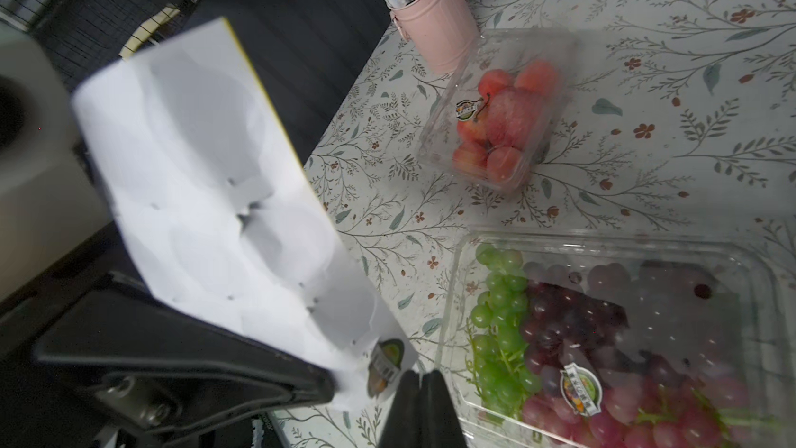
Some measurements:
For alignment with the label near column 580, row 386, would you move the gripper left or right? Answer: Horizontally, the label near column 580, row 386 is offset from the gripper to the right.
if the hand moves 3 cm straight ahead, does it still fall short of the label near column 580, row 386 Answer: Yes.
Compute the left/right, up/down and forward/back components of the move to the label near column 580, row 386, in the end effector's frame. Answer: The TCP reaches the label near column 580, row 386 after a tool-frame translation of 8.6 cm to the right, 7.6 cm down and 5.6 cm forward.
